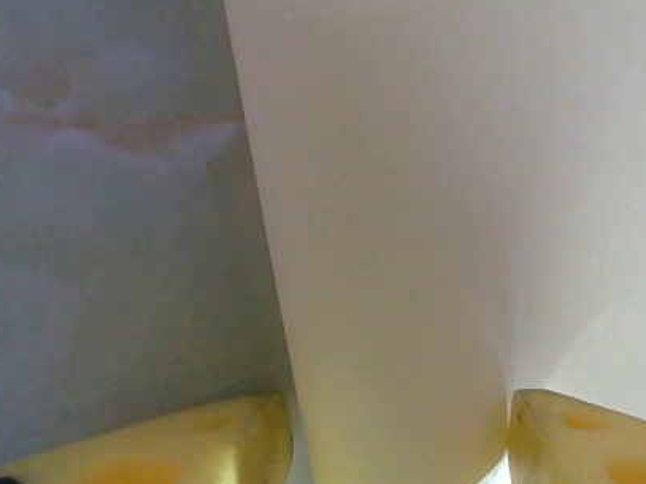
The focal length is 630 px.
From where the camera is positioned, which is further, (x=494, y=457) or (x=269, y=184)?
(x=494, y=457)

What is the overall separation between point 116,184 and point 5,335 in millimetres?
22

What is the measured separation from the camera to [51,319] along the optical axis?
0.261 ft

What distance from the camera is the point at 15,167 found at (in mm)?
71

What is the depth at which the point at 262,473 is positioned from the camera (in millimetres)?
93

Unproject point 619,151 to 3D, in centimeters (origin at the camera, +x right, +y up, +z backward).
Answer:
(4.8, 1.5, -9.6)

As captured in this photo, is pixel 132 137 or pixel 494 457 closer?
pixel 132 137

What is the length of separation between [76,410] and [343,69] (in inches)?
2.19

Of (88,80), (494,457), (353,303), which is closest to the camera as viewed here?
(88,80)

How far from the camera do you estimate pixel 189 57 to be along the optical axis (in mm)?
72

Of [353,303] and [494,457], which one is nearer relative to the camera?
[353,303]

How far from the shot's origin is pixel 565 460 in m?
0.072

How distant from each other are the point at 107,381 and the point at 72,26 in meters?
0.045

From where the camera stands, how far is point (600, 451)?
7.1 cm

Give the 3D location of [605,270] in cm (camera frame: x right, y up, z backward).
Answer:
(4.9, -0.5, -10.5)

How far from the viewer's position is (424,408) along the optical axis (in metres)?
0.102

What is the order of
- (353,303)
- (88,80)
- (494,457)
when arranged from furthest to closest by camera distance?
1. (494,457)
2. (353,303)
3. (88,80)

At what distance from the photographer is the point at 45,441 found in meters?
0.086

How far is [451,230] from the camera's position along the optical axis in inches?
3.57

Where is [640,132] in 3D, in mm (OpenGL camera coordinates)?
(52, 18, -96)

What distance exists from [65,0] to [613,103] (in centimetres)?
7.7

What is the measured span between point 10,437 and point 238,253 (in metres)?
0.036

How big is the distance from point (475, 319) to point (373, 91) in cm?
4.1
